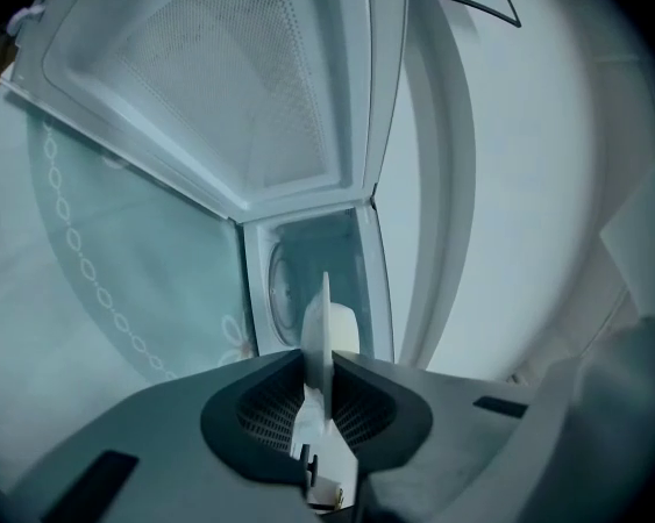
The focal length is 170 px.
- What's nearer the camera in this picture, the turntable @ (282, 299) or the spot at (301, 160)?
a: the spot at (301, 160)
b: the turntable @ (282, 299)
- a
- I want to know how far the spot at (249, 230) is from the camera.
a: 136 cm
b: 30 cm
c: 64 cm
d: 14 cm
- b
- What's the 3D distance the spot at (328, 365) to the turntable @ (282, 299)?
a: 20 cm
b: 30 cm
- b
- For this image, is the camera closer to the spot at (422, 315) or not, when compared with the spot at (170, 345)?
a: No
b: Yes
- a
